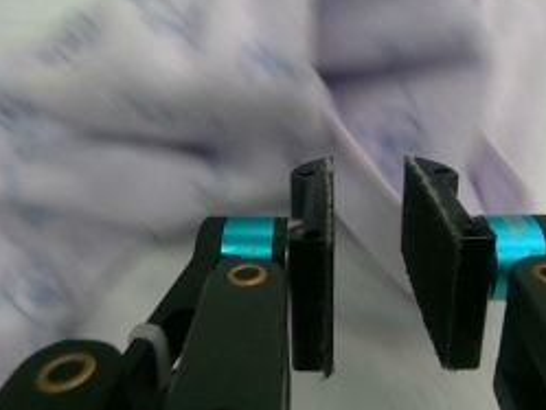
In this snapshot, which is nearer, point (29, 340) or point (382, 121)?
point (29, 340)

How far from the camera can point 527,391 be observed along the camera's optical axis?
6.4cm

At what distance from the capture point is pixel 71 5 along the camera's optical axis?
0.889 ft

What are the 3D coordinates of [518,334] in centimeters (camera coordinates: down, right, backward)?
(1.8, 3.5, -6.5)

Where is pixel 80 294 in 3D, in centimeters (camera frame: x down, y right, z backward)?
(2.5, -5.4, -14.1)

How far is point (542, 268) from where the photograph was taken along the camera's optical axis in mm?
66

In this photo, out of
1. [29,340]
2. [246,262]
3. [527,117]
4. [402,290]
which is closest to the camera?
[246,262]

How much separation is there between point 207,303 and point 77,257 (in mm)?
96

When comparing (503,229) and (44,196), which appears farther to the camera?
(44,196)

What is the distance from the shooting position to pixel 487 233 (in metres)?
0.072

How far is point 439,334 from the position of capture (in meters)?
0.079

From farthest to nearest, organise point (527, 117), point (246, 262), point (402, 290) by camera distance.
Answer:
point (527, 117) → point (402, 290) → point (246, 262)

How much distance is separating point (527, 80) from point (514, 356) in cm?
17.1

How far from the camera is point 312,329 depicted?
0.079 meters

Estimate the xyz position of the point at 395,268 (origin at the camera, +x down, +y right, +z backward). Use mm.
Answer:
(20, 39, -149)

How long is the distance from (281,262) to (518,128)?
0.149m

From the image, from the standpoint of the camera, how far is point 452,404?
0.128 meters

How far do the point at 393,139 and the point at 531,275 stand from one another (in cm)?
8.9

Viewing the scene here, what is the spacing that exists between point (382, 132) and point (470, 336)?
86mm

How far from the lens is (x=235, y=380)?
50mm

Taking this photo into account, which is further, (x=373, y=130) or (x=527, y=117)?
(x=527, y=117)

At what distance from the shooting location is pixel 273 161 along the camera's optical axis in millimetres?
134

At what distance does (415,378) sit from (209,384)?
0.100 metres
